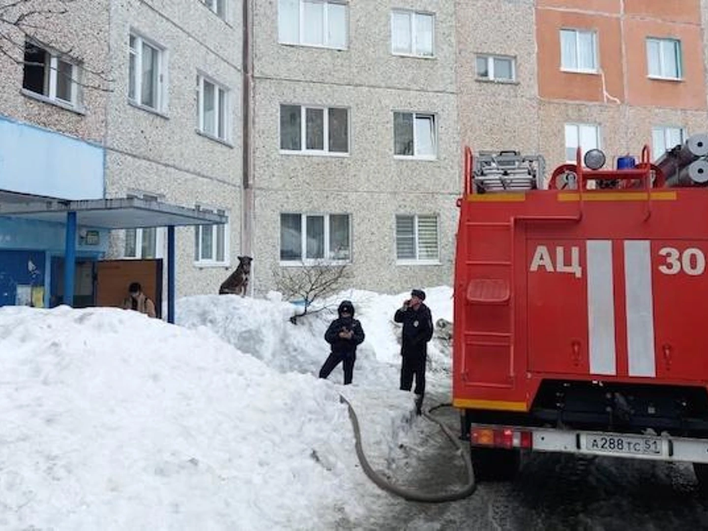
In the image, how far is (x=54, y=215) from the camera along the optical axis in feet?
29.5

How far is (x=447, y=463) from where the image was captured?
6.37 meters

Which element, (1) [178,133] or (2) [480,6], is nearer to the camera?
(1) [178,133]

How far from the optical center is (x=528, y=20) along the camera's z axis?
766 inches

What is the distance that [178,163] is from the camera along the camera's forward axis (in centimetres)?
1314

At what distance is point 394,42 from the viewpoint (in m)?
18.1

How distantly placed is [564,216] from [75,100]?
28.4 feet

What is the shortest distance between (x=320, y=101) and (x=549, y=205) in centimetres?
1314

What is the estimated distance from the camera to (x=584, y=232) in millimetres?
4849

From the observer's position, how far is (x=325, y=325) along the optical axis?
12.9 metres

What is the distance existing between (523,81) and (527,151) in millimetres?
2193

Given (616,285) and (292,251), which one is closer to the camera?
(616,285)

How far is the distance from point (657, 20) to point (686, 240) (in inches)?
772

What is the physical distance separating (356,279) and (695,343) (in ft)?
40.8

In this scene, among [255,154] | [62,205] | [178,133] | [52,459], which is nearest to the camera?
[52,459]

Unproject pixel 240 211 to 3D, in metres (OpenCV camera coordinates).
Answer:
(-2.87, -1.37, 16.15)

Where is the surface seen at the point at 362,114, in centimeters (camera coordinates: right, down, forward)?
(23, -419, 1742)

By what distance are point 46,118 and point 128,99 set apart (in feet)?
7.12

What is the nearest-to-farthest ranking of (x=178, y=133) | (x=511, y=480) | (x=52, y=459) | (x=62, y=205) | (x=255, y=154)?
(x=52, y=459) < (x=511, y=480) < (x=62, y=205) < (x=178, y=133) < (x=255, y=154)

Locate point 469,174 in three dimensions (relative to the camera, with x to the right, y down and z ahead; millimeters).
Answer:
(974, -769, 5258)

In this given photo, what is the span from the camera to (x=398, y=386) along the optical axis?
34.4 feet

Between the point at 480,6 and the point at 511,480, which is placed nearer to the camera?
the point at 511,480

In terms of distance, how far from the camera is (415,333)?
8.77 metres
